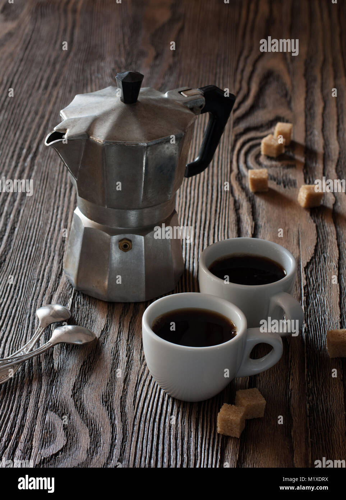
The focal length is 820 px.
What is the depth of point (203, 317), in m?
0.524
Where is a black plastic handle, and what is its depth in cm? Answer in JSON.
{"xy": [213, 127], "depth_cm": 61.8}
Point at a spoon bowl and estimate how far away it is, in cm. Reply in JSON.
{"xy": [72, 335], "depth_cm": 56.2}
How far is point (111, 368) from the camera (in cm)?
54.9
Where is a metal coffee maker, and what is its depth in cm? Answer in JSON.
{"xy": [130, 181], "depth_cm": 55.1}
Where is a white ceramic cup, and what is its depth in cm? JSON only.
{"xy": [203, 361], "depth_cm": 48.9}
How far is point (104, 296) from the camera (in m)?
0.602
